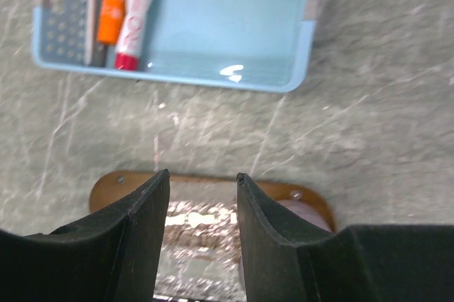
The along-axis distance from the fingertips to the red-capped white toothpaste at pixel 137,24 works out to twenty-five centimetres.
The straight-line distance between the gripper tips and the thin toothbrush at pixel 90,21 is thirty-two centimetres.
To be in line with the orange toothpaste at pixel 111,14, the fingertips should slide twelve centimetres to the left.
Seen from the wrist camera, the red-capped white toothpaste at pixel 137,24 is offset from the fingertips by eight centimetres to the left.
Along the camera's viewing axis, the orange toothpaste at pixel 111,14 is thirty-five centimetres out.
